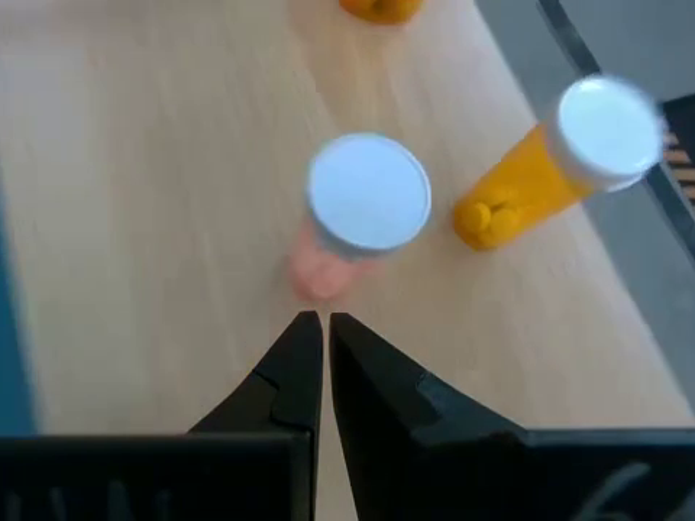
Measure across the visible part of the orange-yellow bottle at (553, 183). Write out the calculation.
Actual span ≈ 6.2 cm
Edges: (489, 248), (643, 94)
Apparent span = √((643 - 489)² + (248 - 94)²) = 218 px
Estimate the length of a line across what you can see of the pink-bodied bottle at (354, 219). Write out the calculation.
Actual span ≈ 2.2 cm
Edges: (308, 209), (417, 233)
Apparent span = √((417 - 308)² + (233 - 209)²) = 112 px
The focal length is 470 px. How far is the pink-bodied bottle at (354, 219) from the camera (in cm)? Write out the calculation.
Distance = focal length · actual span / apparent span = 470 · 2.2 / 112 = 9.2 cm
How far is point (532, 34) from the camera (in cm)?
145.4
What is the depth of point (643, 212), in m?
1.302
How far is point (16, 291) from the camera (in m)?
0.144
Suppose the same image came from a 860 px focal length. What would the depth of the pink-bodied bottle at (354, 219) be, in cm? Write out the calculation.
Distance = focal length · actual span / apparent span = 860 · 2.2 / 112 = 16.9 cm
